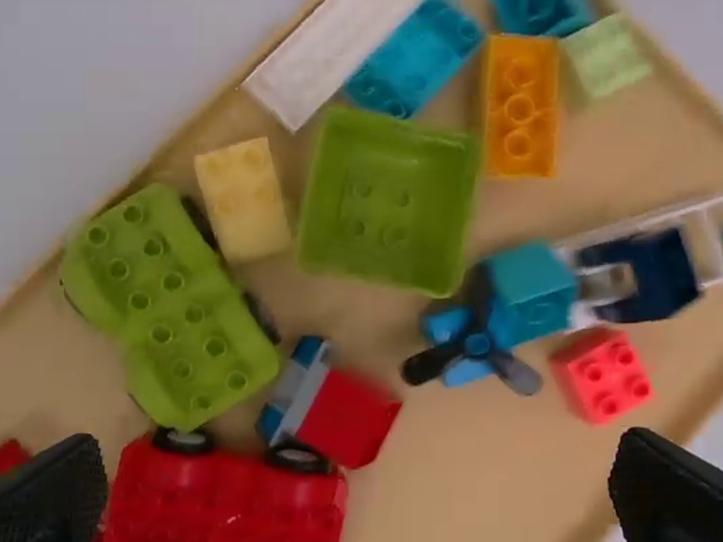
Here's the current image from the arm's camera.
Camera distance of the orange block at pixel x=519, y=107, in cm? 23.7
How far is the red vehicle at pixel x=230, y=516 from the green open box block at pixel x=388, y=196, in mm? 148
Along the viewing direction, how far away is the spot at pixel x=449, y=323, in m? 0.235
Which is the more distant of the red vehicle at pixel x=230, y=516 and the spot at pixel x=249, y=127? spot at pixel x=249, y=127
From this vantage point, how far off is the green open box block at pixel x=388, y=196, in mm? 226
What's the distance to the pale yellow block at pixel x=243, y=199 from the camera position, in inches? 9.1
